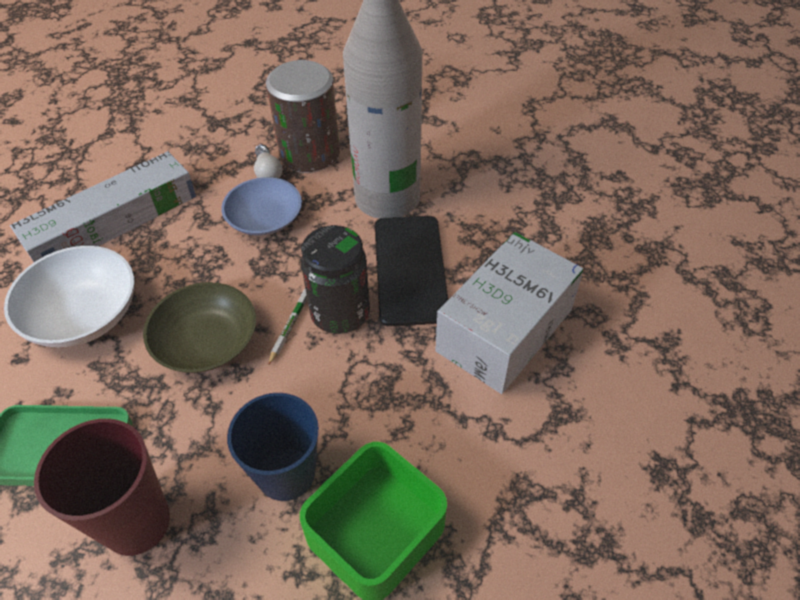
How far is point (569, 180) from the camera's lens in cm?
83.1

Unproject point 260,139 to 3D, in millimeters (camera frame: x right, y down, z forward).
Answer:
(-175, -201, 883)

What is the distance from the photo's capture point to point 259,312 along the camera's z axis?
714mm

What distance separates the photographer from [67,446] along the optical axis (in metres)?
0.518

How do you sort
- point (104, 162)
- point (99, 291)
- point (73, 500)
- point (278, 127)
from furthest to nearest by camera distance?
point (104, 162)
point (278, 127)
point (99, 291)
point (73, 500)

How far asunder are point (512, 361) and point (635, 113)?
461 mm

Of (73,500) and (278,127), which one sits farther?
(278,127)

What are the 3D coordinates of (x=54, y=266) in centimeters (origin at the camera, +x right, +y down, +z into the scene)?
(-35.5, -3.4, 72.3)

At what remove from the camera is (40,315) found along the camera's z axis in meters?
0.704

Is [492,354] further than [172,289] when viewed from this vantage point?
No

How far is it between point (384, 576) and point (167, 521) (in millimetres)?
190

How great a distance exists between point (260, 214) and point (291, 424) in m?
0.294

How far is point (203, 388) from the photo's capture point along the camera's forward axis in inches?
25.94

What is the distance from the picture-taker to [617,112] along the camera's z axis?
0.909 meters

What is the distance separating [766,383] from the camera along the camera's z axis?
2.153ft

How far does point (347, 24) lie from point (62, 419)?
0.697 metres

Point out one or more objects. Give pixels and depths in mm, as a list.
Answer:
- jar [335,279]: 630 mm
- phone [409,270]: 736 mm

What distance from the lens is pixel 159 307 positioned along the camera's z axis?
0.688m
